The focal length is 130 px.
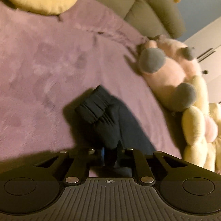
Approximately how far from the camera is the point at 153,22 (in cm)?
89.0

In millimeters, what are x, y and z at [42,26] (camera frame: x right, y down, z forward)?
(-147, -182, 201)

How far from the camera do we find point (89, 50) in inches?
11.38

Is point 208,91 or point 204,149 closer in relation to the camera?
point 204,149

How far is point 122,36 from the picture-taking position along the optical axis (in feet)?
1.770

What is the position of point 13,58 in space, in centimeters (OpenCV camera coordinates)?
(-13.8, -7.4, 13.0)

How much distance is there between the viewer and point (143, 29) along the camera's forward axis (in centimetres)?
90.4

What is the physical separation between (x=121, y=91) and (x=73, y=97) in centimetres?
14.0

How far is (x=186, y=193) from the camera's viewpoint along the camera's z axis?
43 mm

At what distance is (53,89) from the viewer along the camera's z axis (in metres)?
0.164

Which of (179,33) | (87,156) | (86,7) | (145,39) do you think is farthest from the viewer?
(179,33)

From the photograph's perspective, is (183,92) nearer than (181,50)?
Yes

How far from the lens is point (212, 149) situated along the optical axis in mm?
449

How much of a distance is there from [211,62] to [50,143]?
2318mm

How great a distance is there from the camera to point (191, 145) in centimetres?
37.9

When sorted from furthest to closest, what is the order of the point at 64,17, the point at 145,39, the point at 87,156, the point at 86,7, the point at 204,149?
the point at 145,39, the point at 204,149, the point at 86,7, the point at 64,17, the point at 87,156

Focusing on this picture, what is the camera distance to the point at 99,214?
0.124 ft

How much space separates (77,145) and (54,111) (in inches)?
2.04

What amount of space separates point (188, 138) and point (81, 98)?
0.375m

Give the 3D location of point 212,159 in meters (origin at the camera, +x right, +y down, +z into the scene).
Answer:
(0.481, 0.230, 0.424)

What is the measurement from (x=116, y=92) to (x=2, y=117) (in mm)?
222

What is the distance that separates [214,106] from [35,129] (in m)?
0.787

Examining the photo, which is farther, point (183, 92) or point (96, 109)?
point (183, 92)
